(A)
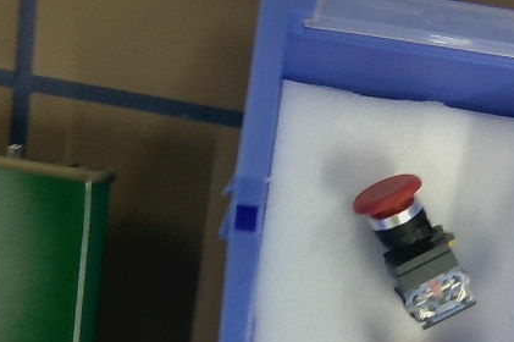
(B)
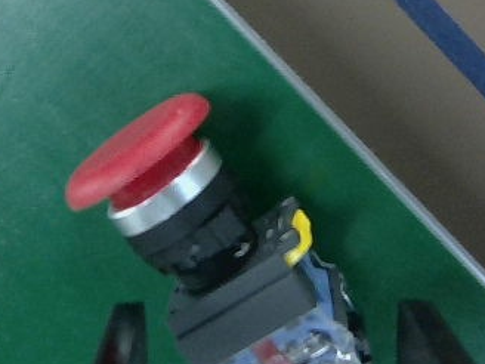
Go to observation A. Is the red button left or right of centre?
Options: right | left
right
